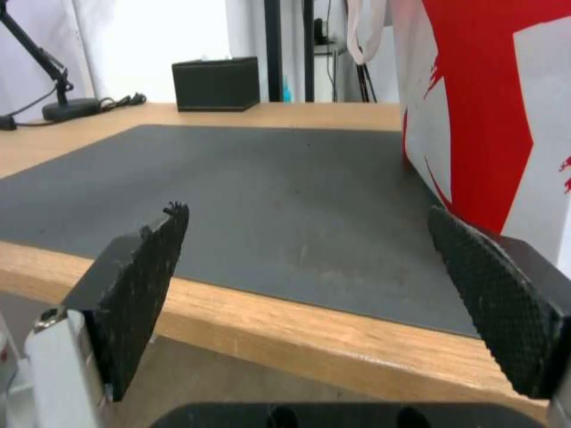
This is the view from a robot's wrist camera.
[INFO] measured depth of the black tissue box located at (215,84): 751 mm
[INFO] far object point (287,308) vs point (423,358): point (287,308)
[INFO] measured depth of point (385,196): 335 mm
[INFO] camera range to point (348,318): 204 mm
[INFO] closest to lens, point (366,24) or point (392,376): point (392,376)
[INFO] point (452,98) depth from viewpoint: 212 mm
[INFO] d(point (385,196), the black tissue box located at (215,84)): 565 mm
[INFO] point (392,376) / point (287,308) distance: 79 mm
